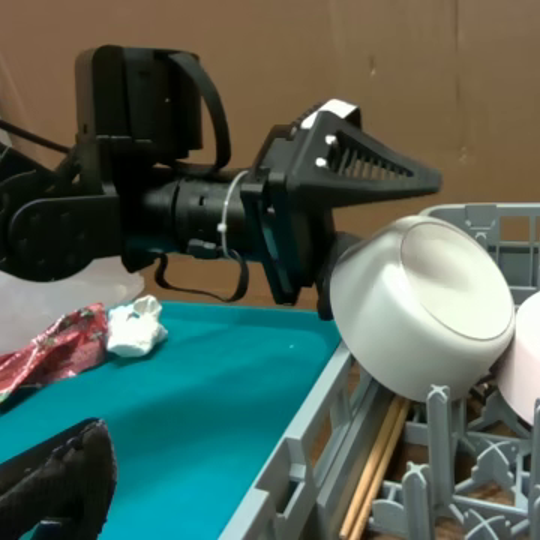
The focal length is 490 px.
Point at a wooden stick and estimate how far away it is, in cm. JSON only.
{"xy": [375, 452], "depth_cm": 29.2}
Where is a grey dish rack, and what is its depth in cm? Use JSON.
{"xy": [293, 507], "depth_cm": 20.9}
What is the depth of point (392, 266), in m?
0.275
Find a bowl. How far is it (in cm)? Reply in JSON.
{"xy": [423, 305], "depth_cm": 26.6}
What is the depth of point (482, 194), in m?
0.587
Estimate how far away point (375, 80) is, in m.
0.575
